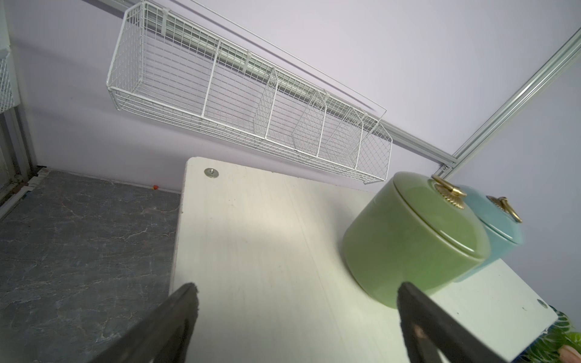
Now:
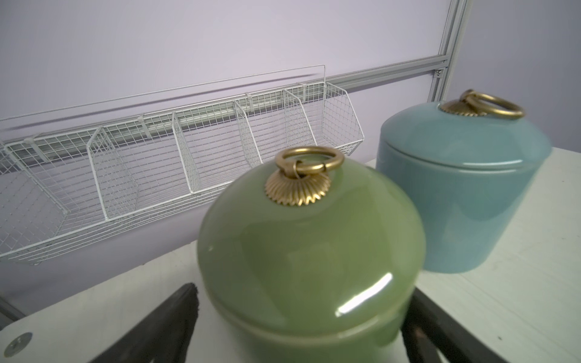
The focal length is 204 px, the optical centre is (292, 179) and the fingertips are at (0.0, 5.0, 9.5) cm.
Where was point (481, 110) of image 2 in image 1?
[507, 209]
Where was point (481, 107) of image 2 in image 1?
[506, 208]
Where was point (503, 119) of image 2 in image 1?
[513, 218]
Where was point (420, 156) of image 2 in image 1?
[473, 212]
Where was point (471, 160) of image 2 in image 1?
[495, 226]
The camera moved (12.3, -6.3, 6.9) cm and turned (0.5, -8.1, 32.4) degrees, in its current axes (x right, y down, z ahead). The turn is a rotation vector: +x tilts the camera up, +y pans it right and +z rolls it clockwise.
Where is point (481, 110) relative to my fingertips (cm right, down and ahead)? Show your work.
Match in image 1: (507, 209)
Lens distortion: small
Without the rotation = (507, 209) rotated by (-0.5, 8.1, -32.4) degrees = (556, 66)
Shift in x = 556 - 481 = 75 px
Pixels from centre = 556 - 292 = 264 px
Depth = (focal length × move right - pixels from centre × move ahead) / shift = (204 × 12.3 - 264 × 6.9) / 75 = (2509.2 - 1821.6) / 75 = 687.6 / 75 = 9.2 cm
Right of the camera ≈ 8.5 cm
Down from the camera ≈ -2.9 cm
From the fingertips = (right, down, depth) - fingertips = (8.5, -2.9, 9.2) - (0.0, 5.0, 9.5) = (8.5, -7.9, -0.3) cm
Would closing now pinch that exact spot? no
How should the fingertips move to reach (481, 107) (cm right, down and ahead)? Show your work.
Match in image 1: (506, 208)
Lens distortion: small
Without the rotation = (506, 208) rotated by (-0.5, 8.1, -32.4) degrees = (554, 65)
Shift in x = 554 - 481 = 73 px
Pixels from centre = 554 - 292 = 262 px
Depth = (focal length × move right - pixels from centre × move ahead) / shift = (204 × 12.3 - 262 × 6.9) / 73 = (2509.2 - 1807.8) / 73 = 701.4 / 73 = 9.6 cm
Right of the camera ≈ 8.9 cm
Down from the camera ≈ -3.2 cm
From the fingertips = (right, down, depth) - fingertips = (8.9, -3.2, 9.6) - (0.0, 5.0, 9.5) = (8.9, -8.2, 0.1) cm
Would closing now pinch that exact spot? no
